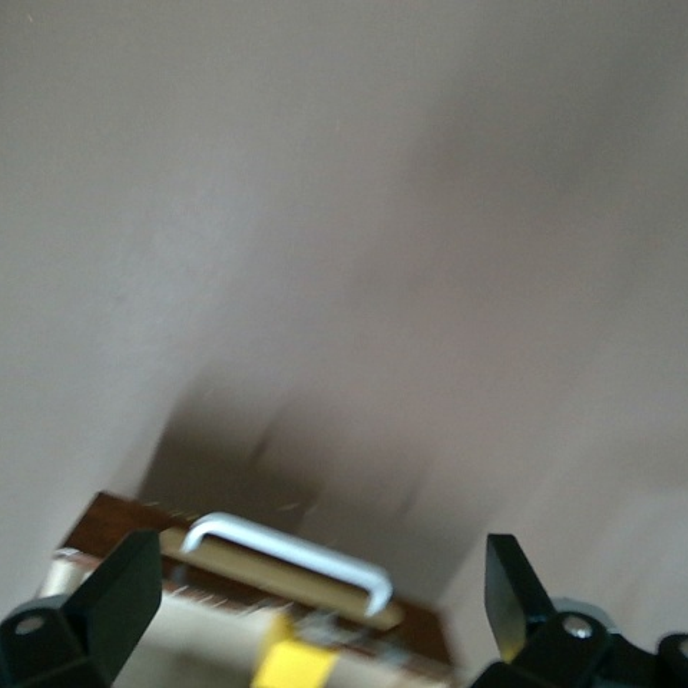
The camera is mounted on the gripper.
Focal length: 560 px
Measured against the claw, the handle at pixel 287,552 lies left.
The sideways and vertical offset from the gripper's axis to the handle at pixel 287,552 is 4.8 cm to the left and 13.1 cm down.
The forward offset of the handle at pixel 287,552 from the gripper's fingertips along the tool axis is 25.3 cm.
